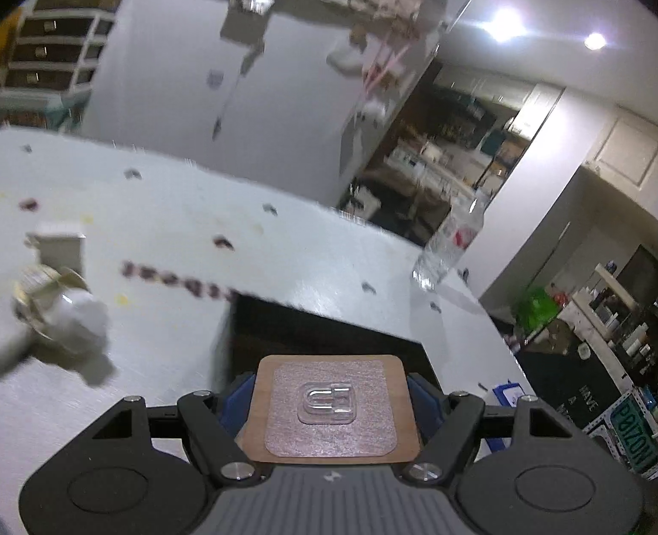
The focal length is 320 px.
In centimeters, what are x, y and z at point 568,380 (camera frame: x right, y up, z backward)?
(118.1, -51.5, -116.3)

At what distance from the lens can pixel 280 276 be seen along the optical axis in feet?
1.360

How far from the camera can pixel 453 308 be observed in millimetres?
611

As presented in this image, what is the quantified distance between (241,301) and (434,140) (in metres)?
3.577

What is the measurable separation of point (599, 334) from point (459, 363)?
128.6 cm

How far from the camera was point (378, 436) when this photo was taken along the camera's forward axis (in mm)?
96

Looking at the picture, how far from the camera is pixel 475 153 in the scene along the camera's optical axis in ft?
8.959

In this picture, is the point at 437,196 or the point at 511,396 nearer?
the point at 511,396

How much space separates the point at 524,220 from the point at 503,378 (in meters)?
1.477

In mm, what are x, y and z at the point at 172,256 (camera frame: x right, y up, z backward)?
(-182, 16, -341)

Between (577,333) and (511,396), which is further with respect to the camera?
(577,333)

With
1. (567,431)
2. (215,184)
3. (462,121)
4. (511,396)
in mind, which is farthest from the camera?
(462,121)

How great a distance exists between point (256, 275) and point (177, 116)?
0.937 metres

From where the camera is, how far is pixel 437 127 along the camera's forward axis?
3.224 metres

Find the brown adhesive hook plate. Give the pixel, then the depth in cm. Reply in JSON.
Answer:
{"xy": [329, 409], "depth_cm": 11.0}

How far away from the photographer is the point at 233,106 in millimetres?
1013

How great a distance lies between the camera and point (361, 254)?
1.959ft

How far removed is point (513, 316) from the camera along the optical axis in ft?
5.798
